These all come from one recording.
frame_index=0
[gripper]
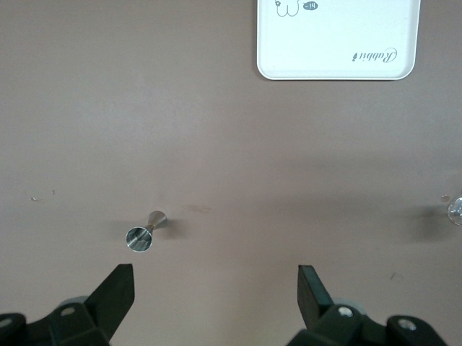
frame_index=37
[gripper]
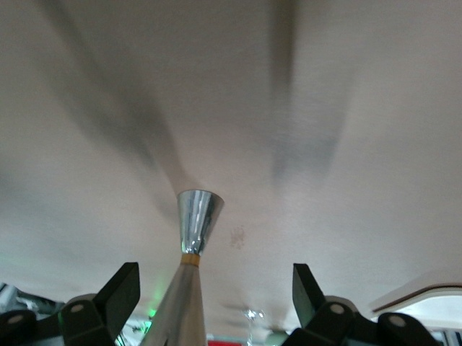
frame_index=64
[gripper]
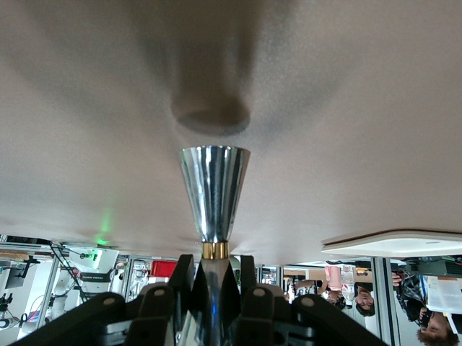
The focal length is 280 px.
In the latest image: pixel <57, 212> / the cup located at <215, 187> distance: 16 in.
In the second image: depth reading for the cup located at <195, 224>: 9 in.
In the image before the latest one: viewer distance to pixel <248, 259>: 14 in.
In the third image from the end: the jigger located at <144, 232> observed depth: 21 in.
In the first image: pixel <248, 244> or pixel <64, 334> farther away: Pixel <248, 244>.
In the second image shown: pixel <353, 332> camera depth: 4 in.
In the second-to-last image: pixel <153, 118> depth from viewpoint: 6 in.
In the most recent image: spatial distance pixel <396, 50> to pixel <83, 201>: 15 in.
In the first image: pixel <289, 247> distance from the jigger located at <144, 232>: 12 in.
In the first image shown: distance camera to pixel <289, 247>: 24 in.
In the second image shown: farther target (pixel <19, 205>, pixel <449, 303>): Pixel <449, 303>.
